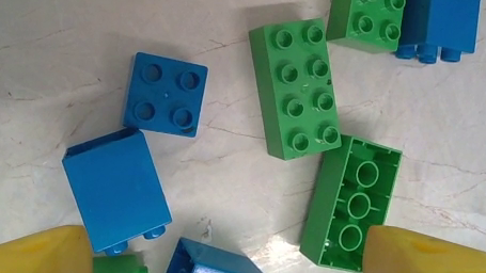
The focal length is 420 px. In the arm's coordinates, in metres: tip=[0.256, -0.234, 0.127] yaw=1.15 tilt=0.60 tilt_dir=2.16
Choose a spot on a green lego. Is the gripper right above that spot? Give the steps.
Green lego: at (288, 49)
Where the gripper would land: (160, 188)
Error right in the picture ≈ 0.062 m
Error up in the picture ≈ 0.059 m
Picture right, in the arm's axes = (cos(yaw), sin(yaw)) = (cos(1.15), sin(1.15)) = (0.408, 0.913)
Picture up, in the arm's axes = (-sin(yaw), cos(yaw)) = (-0.913, 0.408)
Move = error right × picture right + error up × picture up = 0.062 × (0.408, 0.913) + 0.059 × (-0.913, 0.408) = (-0.029, 0.081) m
New position = tip + move = (0.256, -0.234) + (-0.029, 0.081) = (0.227, -0.153) m
Distance to move = √((-0.029)² + 0.081²) = 0.086 m
Lined up (within 0.02 m)? 0.086 ≥ 0.02, so no
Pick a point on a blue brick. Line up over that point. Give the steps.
Blue brick: at (110, 172)
Where the gripper would land: (160, 188)
Error right in the picture ≈ -0.018 m
Error up in the picture ≈ 0.007 m
Picture right, in the arm's axes = (cos(yaw), sin(yaw)) = (cos(1.15), sin(1.15)) = (0.408, 0.913)
Picture up, in the arm's axes = (-sin(yaw), cos(yaw)) = (-0.913, 0.408)
Move = error right × picture right + error up × picture up = -0.018 × (0.408, 0.913) + 0.007 × (-0.913, 0.408) = (-0.014, -0.014) m
New position = tip + move = (0.256, -0.234) + (-0.014, -0.014) = (0.242, -0.248) m
Distance to move = √((-0.014)² + (-0.014)²) = 0.01980 m
Lined up already (within 0.02 m)? 0.01980 < 0.02, so yes
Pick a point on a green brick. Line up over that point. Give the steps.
Green brick: at (355, 182)
Where the gripper would land: (160, 188)
Error right in the picture ≈ 0.099 m
Error up in the picture ≈ -0.006 m
Picture right, in the arm's axes = (cos(yaw), sin(yaw)) = (cos(1.15), sin(1.15)) = (0.408, 0.913)
Picture up, in the arm's axes = (-sin(yaw), cos(yaw)) = (-0.913, 0.408)
Move = error right × picture right + error up × picture up = 0.099 × (0.408, 0.913) + (-0.006) × (-0.913, 0.408) = (0.046, 0.088) m
New position = tip + move = (0.256, -0.234) + (0.046, 0.088) = (0.302, -0.146) m
Distance to move = √(0.046² + 0.088²) = 0.099 m
Lined up already (within 0.02 m)? 0.099 ≥ 0.02, so no
